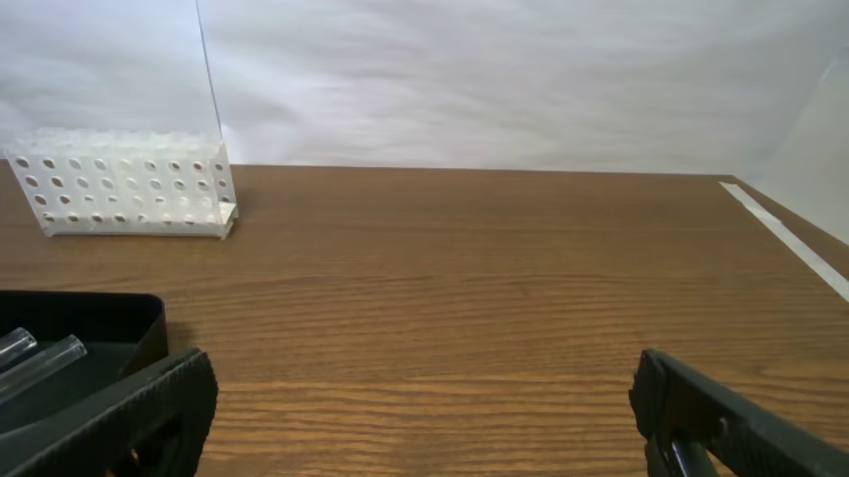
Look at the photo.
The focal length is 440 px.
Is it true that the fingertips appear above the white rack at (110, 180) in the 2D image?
No.

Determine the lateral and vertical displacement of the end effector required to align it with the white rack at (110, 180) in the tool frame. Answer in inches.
It's 12.1 in to the left and 2.8 in down.

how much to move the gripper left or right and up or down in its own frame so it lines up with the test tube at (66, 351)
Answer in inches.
To line the gripper up with the test tube at (66, 351) in its own frame, it should move 10.2 in to the left and 5.6 in down.

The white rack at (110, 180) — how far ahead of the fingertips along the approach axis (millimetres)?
About 315 mm along the axis.

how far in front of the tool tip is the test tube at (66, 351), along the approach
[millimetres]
I'd say 159 mm.

